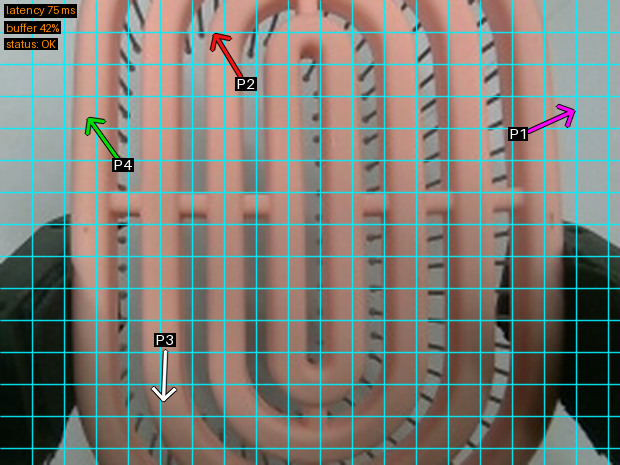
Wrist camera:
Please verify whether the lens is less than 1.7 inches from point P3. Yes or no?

no

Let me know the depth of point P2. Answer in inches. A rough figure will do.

3 inches

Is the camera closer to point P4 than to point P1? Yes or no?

yes

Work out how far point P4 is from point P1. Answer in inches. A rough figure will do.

6 inches

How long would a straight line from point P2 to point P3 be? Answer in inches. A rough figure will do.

2 inches

